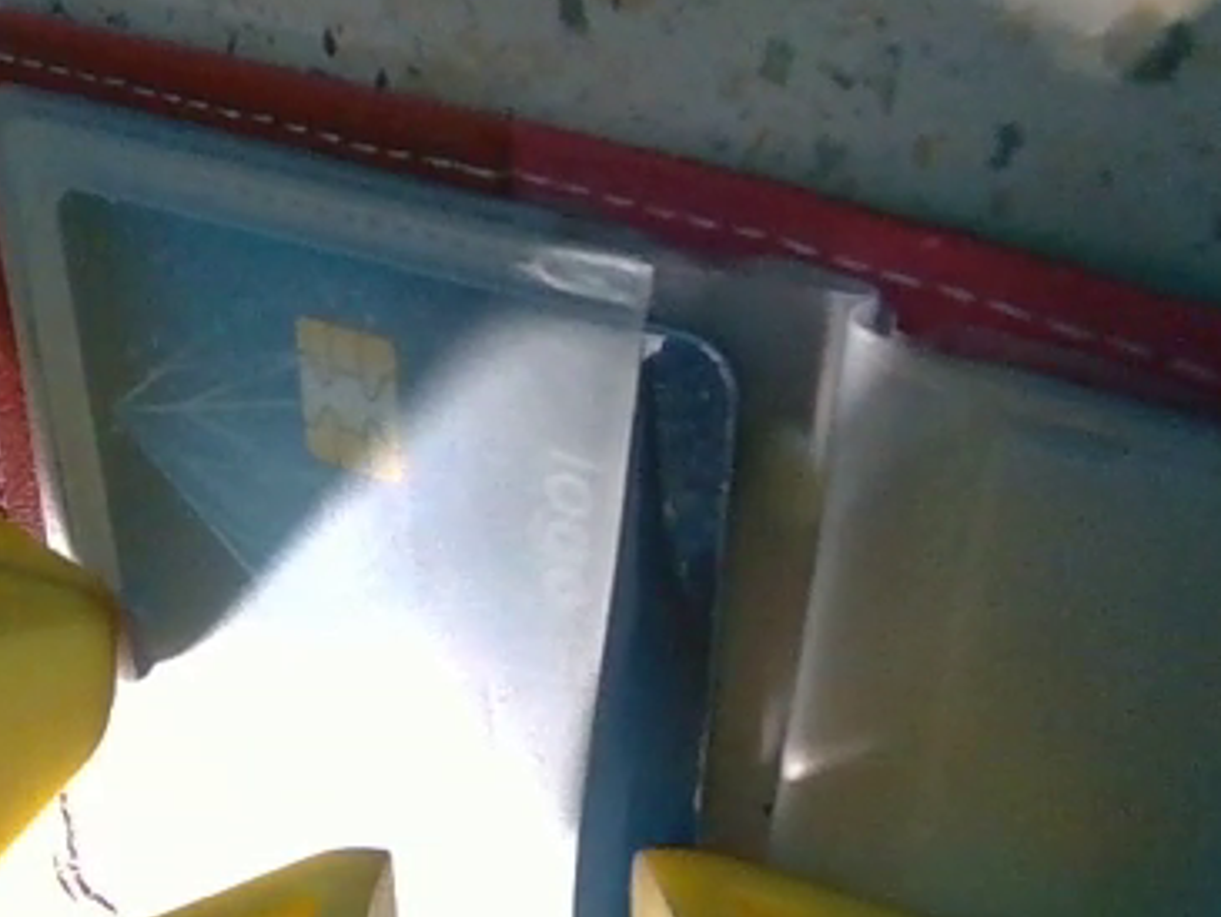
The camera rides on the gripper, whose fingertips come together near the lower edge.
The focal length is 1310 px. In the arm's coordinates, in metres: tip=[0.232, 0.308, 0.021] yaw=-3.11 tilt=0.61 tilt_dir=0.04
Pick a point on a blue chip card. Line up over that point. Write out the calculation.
Blue chip card: pixel (212, 399)
Spot straight below the gripper: (545, 885)
Error right in the image ~ -0.031 m
Error up in the image ~ 0.031 m
Image right, in the arm's axes = (cos(yaw), sin(yaw)) = (cos(-3.11), sin(-3.11)) = (-1.000, -0.032)
Image up, in the arm's axes = (-sin(yaw), cos(yaw)) = (0.032, -1.000)
Move = error right * image right + error up * image up = -0.031 * (-1.000, -0.032) + 0.031 * (0.032, -1.000) = (0.032, -0.030) m
New position = tip + move = (0.232, 0.308) + (0.032, -0.030) = (0.264, 0.278) m
Length of the move = sqrt(0.032**2 + (-0.030)**2) = 0.044 m
Lined up before moving (within 0.02 m)? 0.044 >= 0.02, so no
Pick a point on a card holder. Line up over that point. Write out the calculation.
Card holder: pixel (764, 222)
Spot straight below the gripper: (545, 885)
Error right in the image ~ 0.011 m
Error up in the image ~ 0.051 m
Image right, in the arm's axes = (cos(yaw), sin(yaw)) = (cos(-3.11), sin(-3.11)) = (-1.000, -0.032)
Image up, in the arm's axes = (-sin(yaw), cos(yaw)) = (0.032, -1.000)
Move = error right * image right + error up * image up = 0.011 * (-1.000, -0.032) + 0.051 * (0.032, -1.000) = (-0.009, -0.051) m
New position = tip + move = (0.232, 0.308) + (-0.009, -0.051) = (0.223, 0.257) m
Length of the move = sqrt((-0.009)**2 + (-0.051)**2) = 0.052 m
Lined up before moving (within 0.02 m)? 0.052 >= 0.02, so no
